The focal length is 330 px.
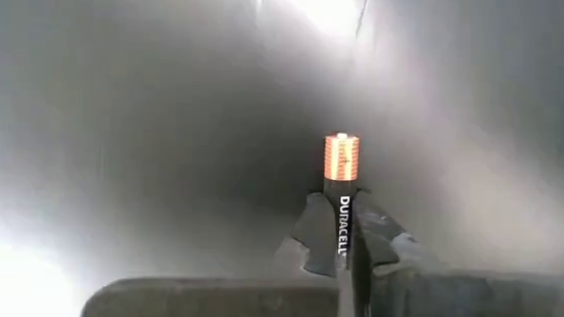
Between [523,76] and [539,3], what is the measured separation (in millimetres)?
24

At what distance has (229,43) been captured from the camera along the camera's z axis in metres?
0.11

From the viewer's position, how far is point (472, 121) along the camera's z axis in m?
0.11

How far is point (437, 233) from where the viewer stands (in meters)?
0.12

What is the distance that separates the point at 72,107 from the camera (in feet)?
0.36

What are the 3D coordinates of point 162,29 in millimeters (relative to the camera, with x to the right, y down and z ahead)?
(-38, -41, 106)

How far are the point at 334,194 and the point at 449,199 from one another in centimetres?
4.5

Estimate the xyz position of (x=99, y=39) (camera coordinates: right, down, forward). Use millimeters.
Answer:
(-58, -38, 106)

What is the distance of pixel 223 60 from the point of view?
10.8 cm

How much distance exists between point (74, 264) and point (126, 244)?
0.02 meters

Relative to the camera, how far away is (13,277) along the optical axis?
0.12m

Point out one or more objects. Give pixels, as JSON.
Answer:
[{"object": "Duracell battery", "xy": [341, 197]}]

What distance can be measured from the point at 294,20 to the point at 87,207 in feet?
0.31

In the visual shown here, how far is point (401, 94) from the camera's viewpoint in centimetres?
11.1

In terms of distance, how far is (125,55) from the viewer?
0.11 m
